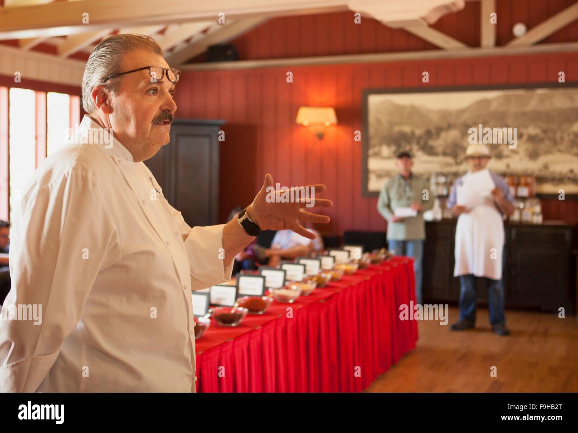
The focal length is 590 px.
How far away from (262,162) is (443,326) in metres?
3.48

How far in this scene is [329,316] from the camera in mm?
3294

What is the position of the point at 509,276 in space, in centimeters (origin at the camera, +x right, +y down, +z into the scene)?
(239, 65, 645)

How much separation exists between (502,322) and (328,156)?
3263 mm

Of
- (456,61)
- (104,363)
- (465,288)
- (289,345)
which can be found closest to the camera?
(104,363)

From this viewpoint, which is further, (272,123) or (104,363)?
(272,123)

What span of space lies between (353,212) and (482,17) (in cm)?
280

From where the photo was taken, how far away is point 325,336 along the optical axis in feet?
10.5

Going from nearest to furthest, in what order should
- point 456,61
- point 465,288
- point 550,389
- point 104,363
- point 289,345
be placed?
point 104,363, point 289,345, point 550,389, point 465,288, point 456,61

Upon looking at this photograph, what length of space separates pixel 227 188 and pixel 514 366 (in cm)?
489

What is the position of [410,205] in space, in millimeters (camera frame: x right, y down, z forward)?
(1316, -120, 6412)

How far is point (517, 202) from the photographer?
669 cm

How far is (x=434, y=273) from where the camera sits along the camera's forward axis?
671 cm

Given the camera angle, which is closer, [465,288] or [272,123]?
[465,288]

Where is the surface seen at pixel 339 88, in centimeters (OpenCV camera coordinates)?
(66, -167, 772)

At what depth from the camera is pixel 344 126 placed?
7.71 metres

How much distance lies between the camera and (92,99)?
1.36 metres

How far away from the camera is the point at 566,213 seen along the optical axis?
6763mm

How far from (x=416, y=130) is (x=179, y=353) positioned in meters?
6.35

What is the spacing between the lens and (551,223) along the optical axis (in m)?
6.54

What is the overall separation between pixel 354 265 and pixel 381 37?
4.24 meters

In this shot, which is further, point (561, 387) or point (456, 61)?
point (456, 61)

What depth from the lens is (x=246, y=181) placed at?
8259 mm
